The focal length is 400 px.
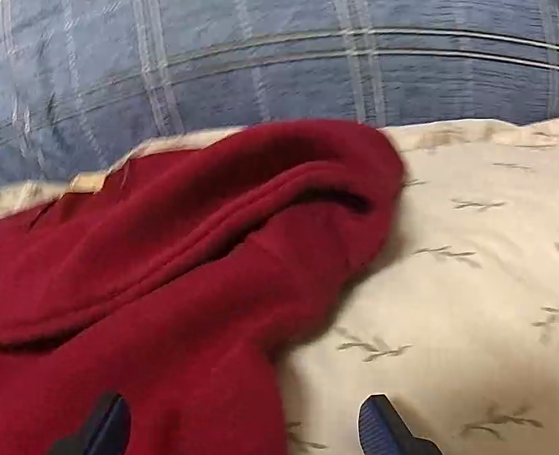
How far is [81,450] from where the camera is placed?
7.1 cm

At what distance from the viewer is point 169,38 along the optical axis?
285 millimetres

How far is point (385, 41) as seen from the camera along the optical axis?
0.26 m

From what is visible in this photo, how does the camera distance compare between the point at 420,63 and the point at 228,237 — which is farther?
the point at 420,63

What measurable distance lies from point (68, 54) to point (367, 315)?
0.32 meters

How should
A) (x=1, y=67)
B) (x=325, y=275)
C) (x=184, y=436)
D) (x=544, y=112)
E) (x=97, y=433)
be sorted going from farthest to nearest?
(x=1, y=67)
(x=544, y=112)
(x=325, y=275)
(x=184, y=436)
(x=97, y=433)

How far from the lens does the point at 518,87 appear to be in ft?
0.81

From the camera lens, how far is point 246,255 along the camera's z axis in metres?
0.15

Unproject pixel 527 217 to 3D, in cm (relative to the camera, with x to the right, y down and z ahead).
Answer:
(11.9, -0.9, 16.7)

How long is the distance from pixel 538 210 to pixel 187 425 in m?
0.18

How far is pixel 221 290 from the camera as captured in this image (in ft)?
0.45

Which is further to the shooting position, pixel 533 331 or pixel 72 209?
pixel 72 209

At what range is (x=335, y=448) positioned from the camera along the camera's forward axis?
107mm

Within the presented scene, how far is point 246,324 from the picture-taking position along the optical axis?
0.447 feet

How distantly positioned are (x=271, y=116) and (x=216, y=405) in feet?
0.75

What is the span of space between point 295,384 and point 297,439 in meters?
0.02

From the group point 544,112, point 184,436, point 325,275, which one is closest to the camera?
point 184,436

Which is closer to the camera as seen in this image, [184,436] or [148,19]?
[184,436]

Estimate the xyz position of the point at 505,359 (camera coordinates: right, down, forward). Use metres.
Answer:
(0.076, 0.040, 0.113)

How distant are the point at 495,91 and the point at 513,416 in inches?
9.35

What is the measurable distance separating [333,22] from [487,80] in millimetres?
117

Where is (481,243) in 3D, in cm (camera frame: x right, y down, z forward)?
(8.8, 0.4, 16.1)

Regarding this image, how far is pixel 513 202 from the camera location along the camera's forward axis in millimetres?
178
